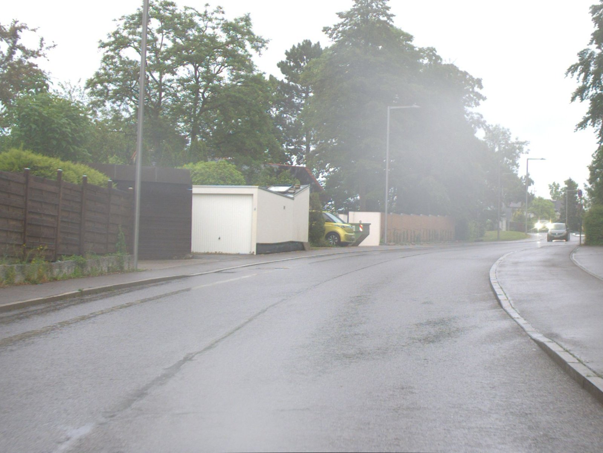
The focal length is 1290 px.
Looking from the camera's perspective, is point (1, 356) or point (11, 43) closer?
point (1, 356)

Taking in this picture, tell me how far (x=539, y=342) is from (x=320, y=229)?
49.5 meters

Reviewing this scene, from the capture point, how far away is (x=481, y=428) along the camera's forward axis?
931 cm

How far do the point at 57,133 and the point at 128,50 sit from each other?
1742cm

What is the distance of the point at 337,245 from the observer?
60.5 m

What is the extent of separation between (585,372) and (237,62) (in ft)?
211

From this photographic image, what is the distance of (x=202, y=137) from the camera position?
7714 cm

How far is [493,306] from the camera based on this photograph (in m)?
21.5

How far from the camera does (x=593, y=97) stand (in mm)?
69862

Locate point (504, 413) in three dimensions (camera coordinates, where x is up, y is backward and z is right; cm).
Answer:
(-145, -1007, 158)

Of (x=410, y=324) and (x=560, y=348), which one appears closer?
(x=560, y=348)

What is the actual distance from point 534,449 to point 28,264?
57.0 feet

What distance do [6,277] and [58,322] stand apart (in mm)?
5639

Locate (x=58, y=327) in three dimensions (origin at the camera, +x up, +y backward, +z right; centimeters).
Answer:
(-131, -1697, -318)

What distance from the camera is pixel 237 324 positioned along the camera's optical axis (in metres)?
17.9

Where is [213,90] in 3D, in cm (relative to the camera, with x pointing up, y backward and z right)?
(810, -7764, -531)

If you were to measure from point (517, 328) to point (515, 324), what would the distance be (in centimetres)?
71

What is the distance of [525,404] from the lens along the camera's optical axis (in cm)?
1052

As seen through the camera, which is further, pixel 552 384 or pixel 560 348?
pixel 560 348

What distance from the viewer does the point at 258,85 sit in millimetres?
76597

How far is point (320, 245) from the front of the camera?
188 feet

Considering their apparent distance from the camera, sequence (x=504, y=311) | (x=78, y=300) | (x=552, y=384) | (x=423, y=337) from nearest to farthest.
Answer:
(x=552, y=384)
(x=423, y=337)
(x=504, y=311)
(x=78, y=300)

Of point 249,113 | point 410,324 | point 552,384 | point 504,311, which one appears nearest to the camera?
point 552,384
